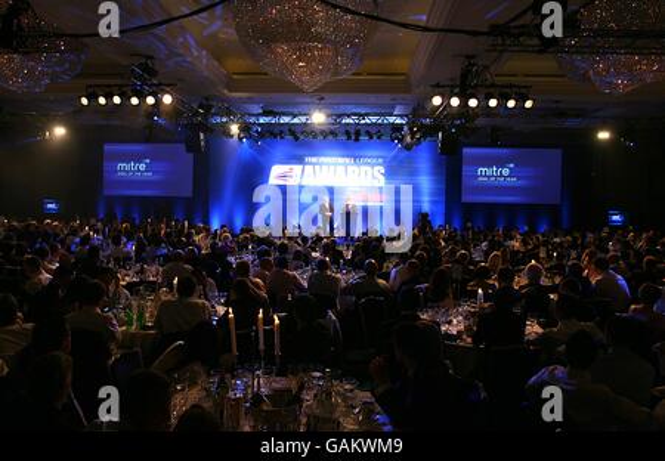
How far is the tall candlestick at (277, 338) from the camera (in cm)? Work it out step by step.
Endpoints: (276, 314), (277, 362)
Actual span ≈ 22.2 cm
Span in the image = sqrt((277 - 276)^2 + (362 - 314)^2) = 48 px
Focal length ≈ 600 px
Distance from the camera = focal length * actual span / span in the image = 600 * 22.2 / 48 = 277.5 cm
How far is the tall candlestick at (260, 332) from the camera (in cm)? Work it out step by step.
Endpoints: (260, 309), (261, 357)
Actual span ≈ 21.1 cm
Span in the image = sqrt((261 - 260)^2 + (357 - 309)^2) = 48 px
Distance from the camera = focal length * actual span / span in the image = 600 * 21.1 / 48 = 263.8 cm
